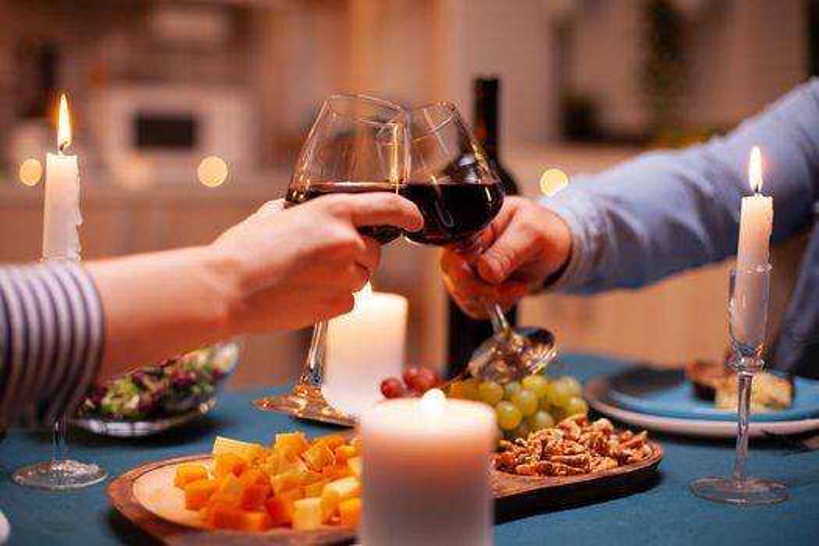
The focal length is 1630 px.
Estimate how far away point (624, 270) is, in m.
1.635
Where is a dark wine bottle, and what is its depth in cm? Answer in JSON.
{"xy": [487, 138], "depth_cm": 152.8}
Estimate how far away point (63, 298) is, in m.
0.964
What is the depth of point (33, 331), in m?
0.955
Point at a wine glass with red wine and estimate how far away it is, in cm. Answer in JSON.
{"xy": [343, 167], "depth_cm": 113.0}
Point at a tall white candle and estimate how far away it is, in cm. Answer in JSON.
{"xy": [752, 259], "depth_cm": 114.7}
